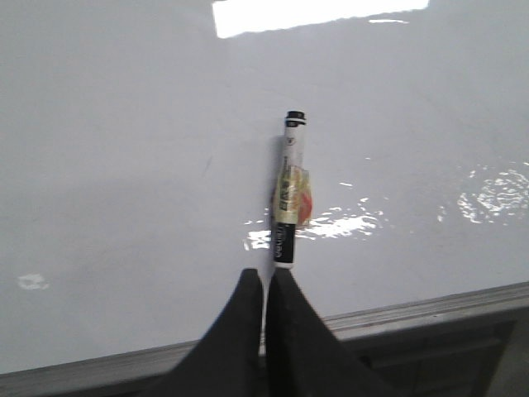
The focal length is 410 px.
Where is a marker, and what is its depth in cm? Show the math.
Position in the image: (287, 200)
Opposite edges: (276, 188), (298, 190)
Size in pixels = √((298 − 276)² + (190 − 188)²) = 22 px
Real size ≈ 1.6 cm
Depth = focal length × real size / size in pixels = 410 × 1.6 / 22 = 29.8 cm
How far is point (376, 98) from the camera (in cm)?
32.2
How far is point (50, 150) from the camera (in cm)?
29.2
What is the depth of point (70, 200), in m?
0.291
